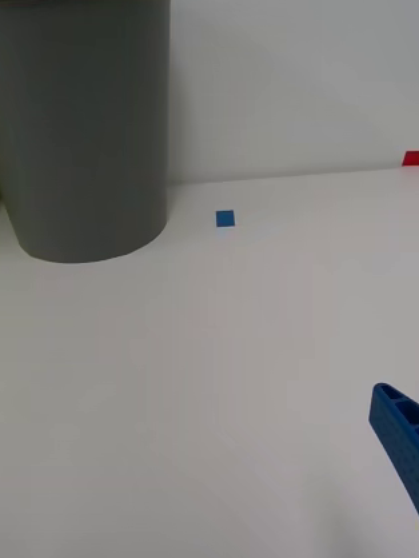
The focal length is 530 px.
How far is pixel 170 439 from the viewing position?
0.31 meters

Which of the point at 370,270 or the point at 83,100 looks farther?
the point at 370,270

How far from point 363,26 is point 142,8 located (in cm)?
28.0

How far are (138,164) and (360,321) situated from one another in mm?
227

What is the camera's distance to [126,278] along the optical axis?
0.46 m

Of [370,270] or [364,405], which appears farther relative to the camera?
[370,270]

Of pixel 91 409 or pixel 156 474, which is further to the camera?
pixel 91 409

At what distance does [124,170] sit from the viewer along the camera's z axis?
450mm

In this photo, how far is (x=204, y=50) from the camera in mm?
556

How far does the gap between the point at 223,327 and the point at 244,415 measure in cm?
8.8

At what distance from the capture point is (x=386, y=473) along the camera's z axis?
283 millimetres

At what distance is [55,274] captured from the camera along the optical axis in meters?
0.47

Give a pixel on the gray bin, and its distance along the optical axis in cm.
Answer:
(82, 132), 41.2 cm

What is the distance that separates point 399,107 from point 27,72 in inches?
16.66

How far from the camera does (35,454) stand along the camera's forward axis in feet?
0.98

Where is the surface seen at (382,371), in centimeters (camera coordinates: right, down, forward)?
(11.1, 5.9, 34.7)

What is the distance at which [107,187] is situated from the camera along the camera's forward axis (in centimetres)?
44.9

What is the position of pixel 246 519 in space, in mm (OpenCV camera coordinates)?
(18, 118, 262)
